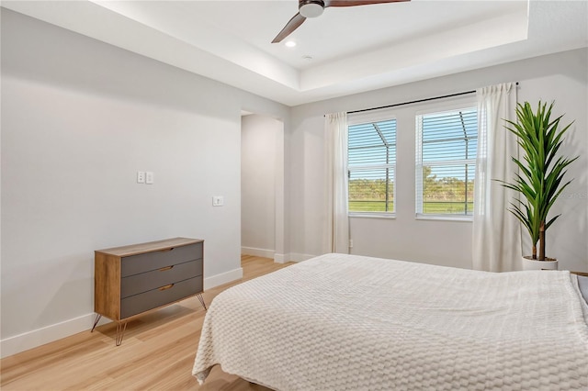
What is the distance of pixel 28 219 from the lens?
236cm

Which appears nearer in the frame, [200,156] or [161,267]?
[161,267]

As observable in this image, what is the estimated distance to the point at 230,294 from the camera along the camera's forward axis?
69.7 inches

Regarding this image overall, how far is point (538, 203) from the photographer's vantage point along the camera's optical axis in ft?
9.23

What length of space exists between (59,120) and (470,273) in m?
3.28

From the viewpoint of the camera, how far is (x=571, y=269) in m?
3.10

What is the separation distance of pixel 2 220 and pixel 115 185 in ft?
2.69

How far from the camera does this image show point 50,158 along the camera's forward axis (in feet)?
8.07

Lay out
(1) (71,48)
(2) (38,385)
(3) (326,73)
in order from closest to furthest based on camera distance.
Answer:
1. (2) (38,385)
2. (1) (71,48)
3. (3) (326,73)

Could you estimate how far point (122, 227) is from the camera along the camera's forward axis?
9.59ft

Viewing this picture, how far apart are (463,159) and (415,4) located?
185 cm

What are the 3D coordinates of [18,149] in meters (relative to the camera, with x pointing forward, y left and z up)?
(2.31, 2.01, 0.34)

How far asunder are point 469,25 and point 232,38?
2387 millimetres

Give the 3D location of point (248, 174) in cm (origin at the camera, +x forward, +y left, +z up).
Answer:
(583, 84, 38)

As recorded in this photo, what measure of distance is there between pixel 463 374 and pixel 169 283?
2.45 meters

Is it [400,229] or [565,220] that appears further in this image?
[400,229]

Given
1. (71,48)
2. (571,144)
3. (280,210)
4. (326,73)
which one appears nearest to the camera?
(71,48)

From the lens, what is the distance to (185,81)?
3.50 meters

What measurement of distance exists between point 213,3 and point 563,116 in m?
3.51

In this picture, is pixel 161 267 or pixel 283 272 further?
pixel 161 267

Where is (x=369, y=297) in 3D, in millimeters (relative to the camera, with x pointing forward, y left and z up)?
(1670, -402, -543)

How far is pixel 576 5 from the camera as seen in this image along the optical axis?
7.64 ft

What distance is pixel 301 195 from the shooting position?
5012 mm
